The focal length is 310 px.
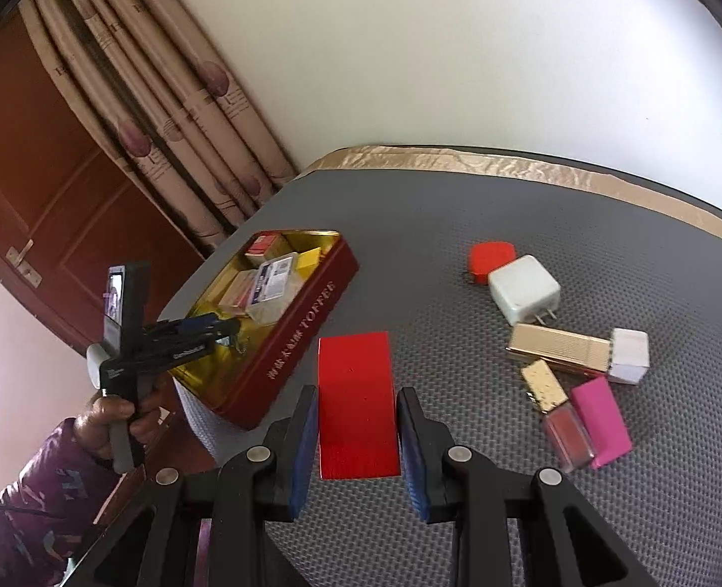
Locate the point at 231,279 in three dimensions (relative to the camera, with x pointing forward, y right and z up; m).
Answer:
(0.404, -0.179, 0.021)

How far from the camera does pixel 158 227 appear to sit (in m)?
0.77

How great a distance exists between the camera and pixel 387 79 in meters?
0.45

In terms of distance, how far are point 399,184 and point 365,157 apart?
160 mm

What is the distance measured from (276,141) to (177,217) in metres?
0.36

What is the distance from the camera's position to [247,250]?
0.41 meters

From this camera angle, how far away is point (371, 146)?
1.957 feet

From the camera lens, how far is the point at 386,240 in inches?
14.60

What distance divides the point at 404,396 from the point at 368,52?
1.830 ft

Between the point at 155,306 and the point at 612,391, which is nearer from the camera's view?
the point at 612,391

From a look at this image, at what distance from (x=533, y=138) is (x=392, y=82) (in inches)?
10.06

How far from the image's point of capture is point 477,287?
257 millimetres

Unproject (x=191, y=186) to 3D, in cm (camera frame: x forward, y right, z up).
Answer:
(75.0, -48.0, 31.1)

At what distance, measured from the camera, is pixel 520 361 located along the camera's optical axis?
19.3 centimetres

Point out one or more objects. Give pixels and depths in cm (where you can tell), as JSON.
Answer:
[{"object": "tin", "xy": [299, 337], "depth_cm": 29.4}, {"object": "lip gloss", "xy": [557, 406], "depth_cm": 15.5}, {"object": "flat red box", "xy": [356, 402], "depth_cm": 10.3}, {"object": "white cap", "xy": [629, 356]}, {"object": "pink box", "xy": [602, 421], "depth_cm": 13.5}, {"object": "grey mat", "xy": [491, 431], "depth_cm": 16.9}]

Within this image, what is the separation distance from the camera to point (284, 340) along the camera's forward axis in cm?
27.9

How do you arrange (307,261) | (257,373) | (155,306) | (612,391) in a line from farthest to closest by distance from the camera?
(155,306) > (307,261) > (257,373) > (612,391)

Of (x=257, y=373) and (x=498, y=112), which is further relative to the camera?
(x=498, y=112)
